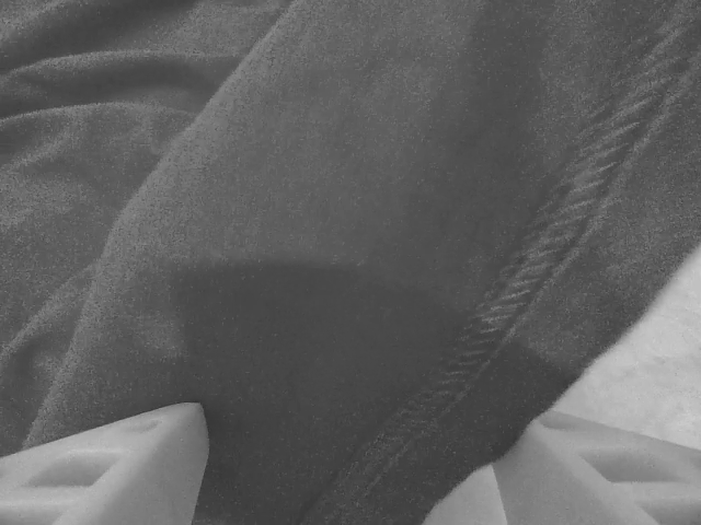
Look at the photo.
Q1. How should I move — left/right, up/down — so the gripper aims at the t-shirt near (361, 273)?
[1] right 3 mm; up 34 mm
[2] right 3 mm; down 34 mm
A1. [1]

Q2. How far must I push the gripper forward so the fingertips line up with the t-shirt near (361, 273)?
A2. 7 mm

